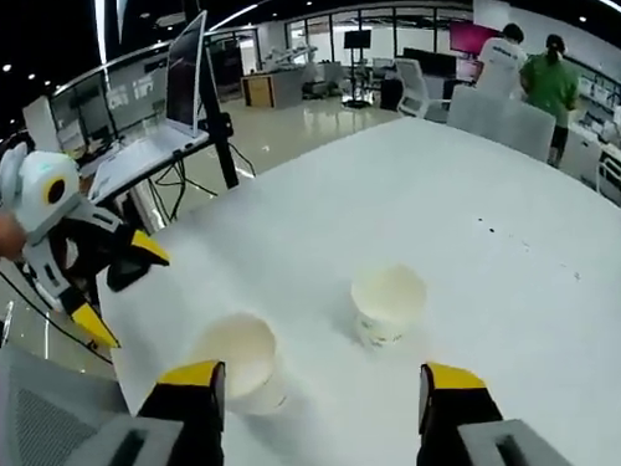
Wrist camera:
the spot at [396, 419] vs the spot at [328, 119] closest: spot at [396, 419]
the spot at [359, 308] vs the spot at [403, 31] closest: spot at [359, 308]
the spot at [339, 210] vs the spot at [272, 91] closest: spot at [339, 210]
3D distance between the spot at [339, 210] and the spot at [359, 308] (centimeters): 27.3
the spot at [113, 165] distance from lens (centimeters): 45.4
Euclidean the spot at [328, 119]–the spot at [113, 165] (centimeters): 333.5
